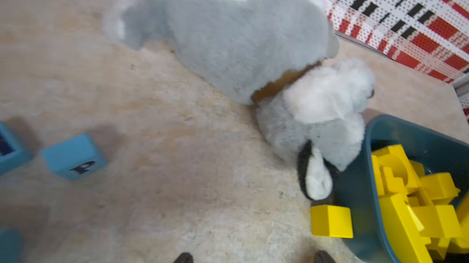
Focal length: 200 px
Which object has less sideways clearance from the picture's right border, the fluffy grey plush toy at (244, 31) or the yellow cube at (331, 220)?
The yellow cube.
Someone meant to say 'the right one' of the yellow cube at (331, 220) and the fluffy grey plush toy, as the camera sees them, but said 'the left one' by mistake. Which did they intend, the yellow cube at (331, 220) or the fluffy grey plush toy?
The yellow cube.
